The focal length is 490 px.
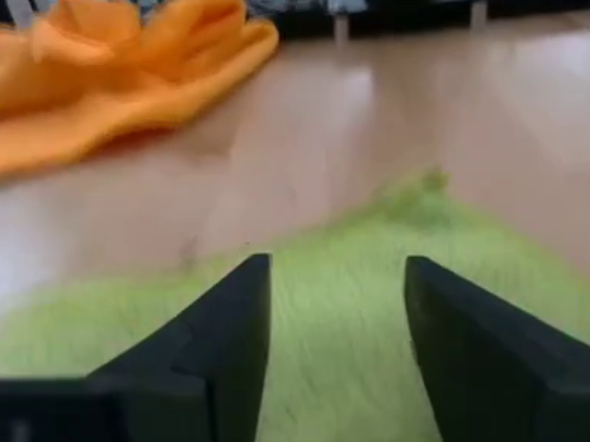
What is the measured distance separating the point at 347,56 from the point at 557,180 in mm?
220

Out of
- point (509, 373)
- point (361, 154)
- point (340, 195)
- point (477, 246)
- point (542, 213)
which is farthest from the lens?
point (361, 154)

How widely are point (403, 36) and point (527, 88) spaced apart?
0.147 meters

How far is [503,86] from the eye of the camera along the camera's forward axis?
0.288m

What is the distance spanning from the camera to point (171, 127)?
285 millimetres

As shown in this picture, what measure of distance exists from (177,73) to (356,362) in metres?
0.249

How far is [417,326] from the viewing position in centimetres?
9.9

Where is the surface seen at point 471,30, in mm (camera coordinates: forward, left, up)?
(396, -145, 156)

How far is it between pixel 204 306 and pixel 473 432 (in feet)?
0.153

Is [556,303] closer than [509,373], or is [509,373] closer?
[509,373]

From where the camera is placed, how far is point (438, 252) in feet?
0.501

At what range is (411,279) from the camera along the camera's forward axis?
0.340 feet

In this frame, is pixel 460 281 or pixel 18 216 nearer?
pixel 460 281

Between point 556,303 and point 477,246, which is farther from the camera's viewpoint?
point 477,246

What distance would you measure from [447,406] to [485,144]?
0.170m

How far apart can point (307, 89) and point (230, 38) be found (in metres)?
0.070

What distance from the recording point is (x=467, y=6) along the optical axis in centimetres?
37.8

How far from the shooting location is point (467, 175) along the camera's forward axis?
0.673 feet

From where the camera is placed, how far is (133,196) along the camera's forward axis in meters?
0.222

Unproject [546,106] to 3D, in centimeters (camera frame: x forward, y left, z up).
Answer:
(25.8, -13.5, 6.1)

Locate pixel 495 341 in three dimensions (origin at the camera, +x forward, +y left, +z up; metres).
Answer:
(0.070, -0.029, -0.017)

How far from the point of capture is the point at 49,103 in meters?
0.309

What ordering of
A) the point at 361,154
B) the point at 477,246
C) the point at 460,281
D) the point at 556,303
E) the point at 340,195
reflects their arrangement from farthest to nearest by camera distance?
the point at 361,154
the point at 340,195
the point at 477,246
the point at 556,303
the point at 460,281
